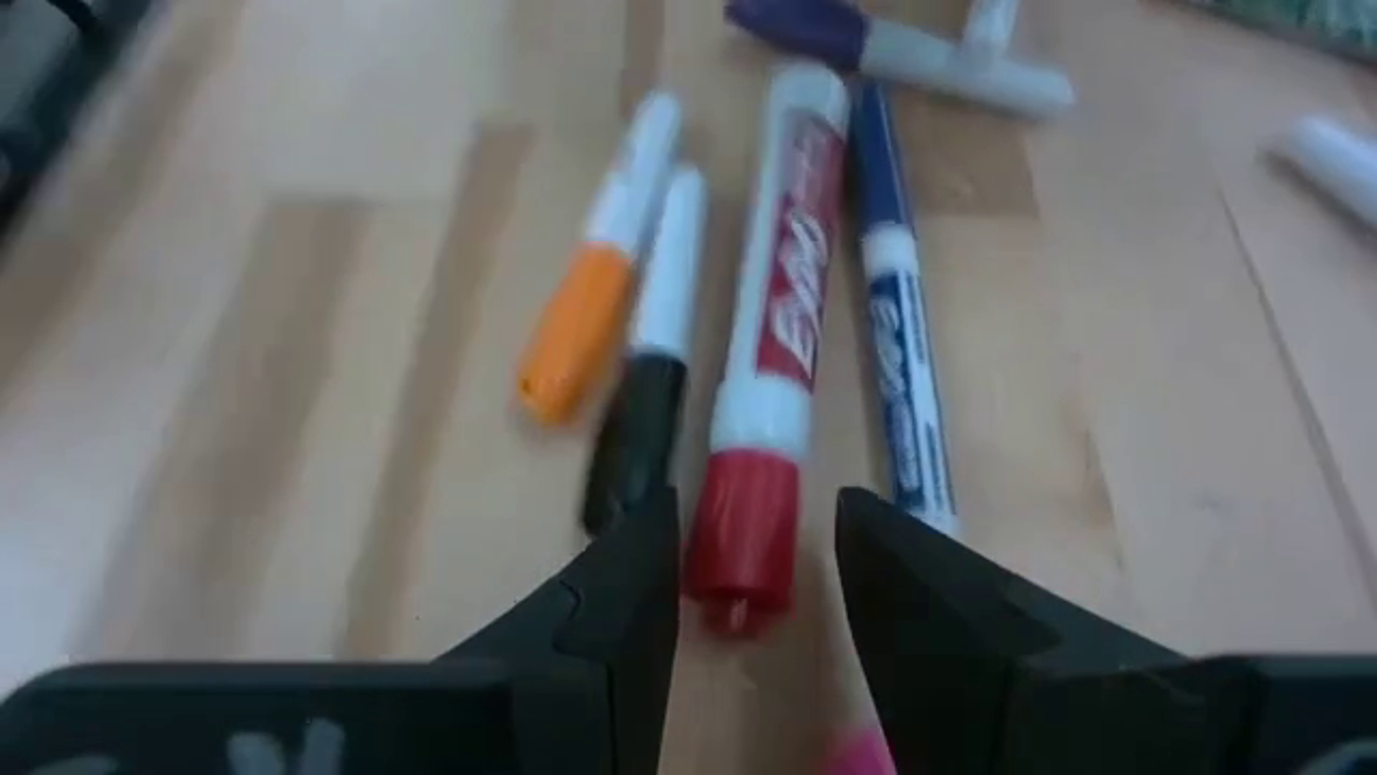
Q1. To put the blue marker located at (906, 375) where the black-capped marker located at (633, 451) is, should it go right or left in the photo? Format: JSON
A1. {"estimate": "left"}

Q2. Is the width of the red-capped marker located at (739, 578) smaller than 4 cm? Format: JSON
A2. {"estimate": true}

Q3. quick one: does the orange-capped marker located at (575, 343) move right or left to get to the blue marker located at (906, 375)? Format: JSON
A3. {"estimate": "right"}

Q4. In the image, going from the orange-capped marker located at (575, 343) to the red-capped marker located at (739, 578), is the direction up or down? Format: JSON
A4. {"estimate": "down"}

